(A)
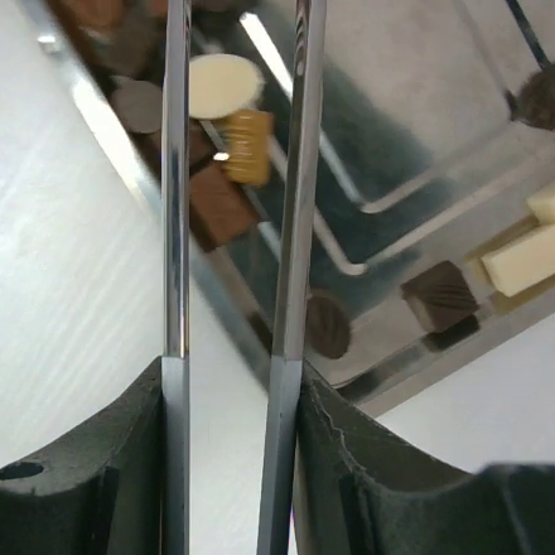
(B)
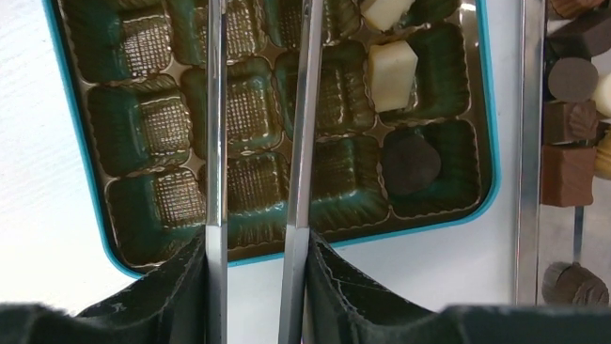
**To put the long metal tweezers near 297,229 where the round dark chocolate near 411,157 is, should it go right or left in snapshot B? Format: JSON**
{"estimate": "right"}

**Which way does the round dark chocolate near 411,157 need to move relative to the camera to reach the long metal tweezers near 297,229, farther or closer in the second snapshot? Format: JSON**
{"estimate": "closer"}

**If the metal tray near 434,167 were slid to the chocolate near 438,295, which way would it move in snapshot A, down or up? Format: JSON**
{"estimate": "down"}

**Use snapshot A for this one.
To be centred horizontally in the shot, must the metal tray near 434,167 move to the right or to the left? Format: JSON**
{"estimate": "left"}

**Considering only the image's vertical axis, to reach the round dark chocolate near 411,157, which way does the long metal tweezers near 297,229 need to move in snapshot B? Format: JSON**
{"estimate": "up"}

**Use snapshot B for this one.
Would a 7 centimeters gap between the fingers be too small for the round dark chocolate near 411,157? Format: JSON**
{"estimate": false}

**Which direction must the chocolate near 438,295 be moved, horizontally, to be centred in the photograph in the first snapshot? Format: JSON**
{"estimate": "left"}

